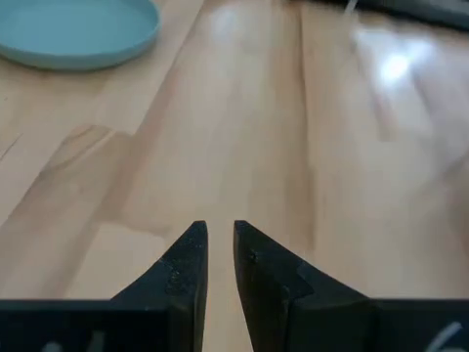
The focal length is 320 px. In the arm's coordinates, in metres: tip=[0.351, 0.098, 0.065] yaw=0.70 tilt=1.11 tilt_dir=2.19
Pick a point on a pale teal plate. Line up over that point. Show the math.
Pale teal plate: at (57, 34)
Spot straight below the gripper: (190, 312)
Offset right in the picture ≈ -0.141 m
Offset up in the picture ≈ 0.259 m
Picture right, in the arm's axes = (cos(yaw), sin(yaw)) = (cos(0.70), sin(0.70)) = (0.765, 0.644)
Picture up, in the arm's axes = (-sin(yaw), cos(yaw)) = (-0.644, 0.765)
Move = offset right × picture right + offset up × picture up = -0.141 × (0.765, 0.644) + 0.259 × (-0.644, 0.765) = (-0.275, 0.107) m
Target = tip + move = (0.351, 0.098) + (-0.275, 0.107) = (0.076, 0.205) m
Length of the move = √((-0.275)² + 0.107²) = 0.295 m
Already lined up (within 0.02 m)? 0.295 ≥ 0.02, so no
